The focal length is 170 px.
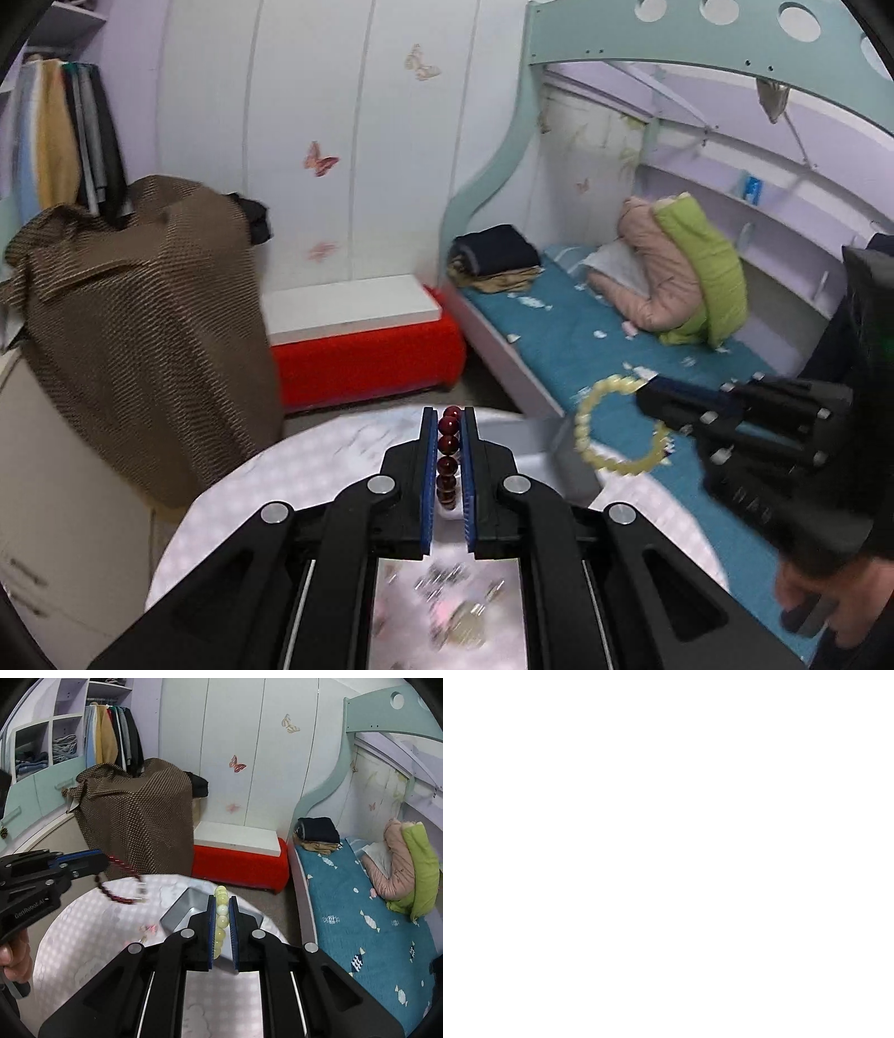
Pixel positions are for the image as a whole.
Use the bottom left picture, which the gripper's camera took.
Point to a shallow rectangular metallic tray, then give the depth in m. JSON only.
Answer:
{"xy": [179, 907], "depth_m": 0.293}

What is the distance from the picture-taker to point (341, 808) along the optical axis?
110.4cm

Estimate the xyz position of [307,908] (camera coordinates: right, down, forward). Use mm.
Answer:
(435, 254, 751)

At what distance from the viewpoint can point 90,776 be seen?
25.58 inches

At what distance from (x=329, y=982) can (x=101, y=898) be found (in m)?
0.444

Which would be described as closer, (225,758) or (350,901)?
(350,901)

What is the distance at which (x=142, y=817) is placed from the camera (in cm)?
60.9

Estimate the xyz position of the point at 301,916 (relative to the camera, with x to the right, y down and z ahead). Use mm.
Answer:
(431, 308, 804)

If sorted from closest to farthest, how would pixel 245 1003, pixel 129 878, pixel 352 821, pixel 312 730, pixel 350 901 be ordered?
pixel 245 1003
pixel 129 878
pixel 350 901
pixel 312 730
pixel 352 821

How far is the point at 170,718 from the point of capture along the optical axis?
922 mm

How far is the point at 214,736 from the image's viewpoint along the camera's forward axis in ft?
3.285

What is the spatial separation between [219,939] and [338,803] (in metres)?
1.447

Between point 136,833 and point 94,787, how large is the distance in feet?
1.253

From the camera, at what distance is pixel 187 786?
0.895 m

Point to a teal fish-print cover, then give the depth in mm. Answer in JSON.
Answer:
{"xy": [360, 927], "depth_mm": 576}

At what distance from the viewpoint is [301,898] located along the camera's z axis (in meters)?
0.872

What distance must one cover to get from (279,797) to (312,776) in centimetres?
31.7

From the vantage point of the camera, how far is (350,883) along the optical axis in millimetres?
822
